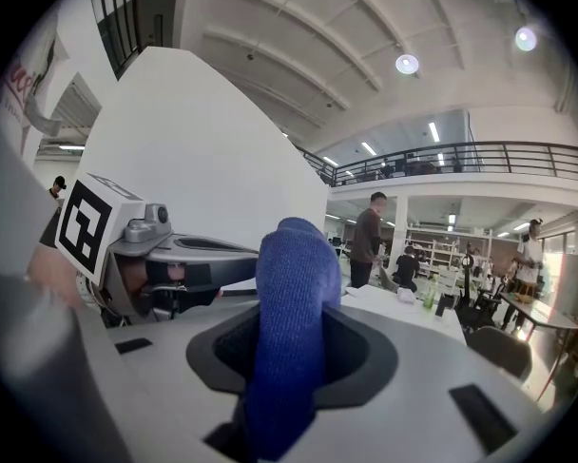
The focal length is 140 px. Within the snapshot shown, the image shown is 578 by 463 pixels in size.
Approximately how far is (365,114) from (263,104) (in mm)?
4078

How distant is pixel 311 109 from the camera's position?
4889 millimetres

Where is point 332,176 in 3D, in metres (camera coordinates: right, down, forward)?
(1.615, -2.071, 5.040)

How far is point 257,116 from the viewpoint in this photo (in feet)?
5.99

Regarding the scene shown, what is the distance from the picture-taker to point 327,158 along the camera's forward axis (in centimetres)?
748.5

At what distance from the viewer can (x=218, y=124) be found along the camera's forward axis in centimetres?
151.9

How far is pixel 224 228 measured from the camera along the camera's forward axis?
1769 mm

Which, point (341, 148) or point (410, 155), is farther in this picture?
point (341, 148)

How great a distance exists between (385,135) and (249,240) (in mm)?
6838

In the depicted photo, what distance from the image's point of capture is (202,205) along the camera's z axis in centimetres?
157.4

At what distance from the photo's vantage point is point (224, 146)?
5.306 ft

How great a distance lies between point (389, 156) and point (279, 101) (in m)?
4.75

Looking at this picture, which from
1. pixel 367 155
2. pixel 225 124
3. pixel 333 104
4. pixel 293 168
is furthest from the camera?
pixel 367 155

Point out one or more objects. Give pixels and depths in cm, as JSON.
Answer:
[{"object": "cloth", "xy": [292, 330], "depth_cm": 13.4}]

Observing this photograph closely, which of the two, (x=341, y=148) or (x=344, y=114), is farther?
(x=341, y=148)

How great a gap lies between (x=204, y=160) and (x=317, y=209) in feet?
6.50

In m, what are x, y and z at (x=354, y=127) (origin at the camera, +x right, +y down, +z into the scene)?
(2.327, -3.744, 4.223)

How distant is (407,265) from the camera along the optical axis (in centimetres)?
236.3
